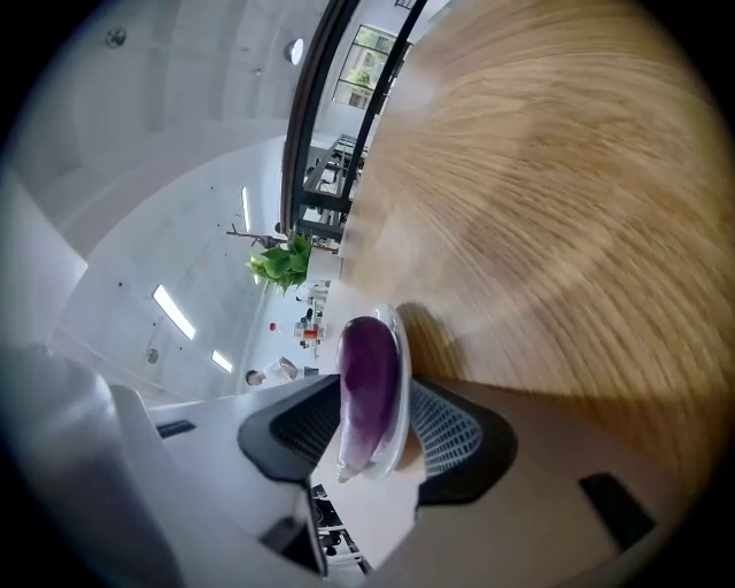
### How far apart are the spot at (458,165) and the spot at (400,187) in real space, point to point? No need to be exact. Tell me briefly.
Straight line: 4 inches.

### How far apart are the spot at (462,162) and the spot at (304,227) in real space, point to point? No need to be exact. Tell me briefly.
Straight line: 27 inches.

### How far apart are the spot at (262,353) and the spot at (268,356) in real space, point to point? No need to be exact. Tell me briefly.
Straight line: 10 inches.

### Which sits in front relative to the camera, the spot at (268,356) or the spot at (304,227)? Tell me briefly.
The spot at (304,227) is nearer.

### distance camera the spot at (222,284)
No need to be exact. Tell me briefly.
Estimated at 160 inches.

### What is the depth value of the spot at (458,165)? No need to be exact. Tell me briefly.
The camera is 4 inches from the spot at (458,165).

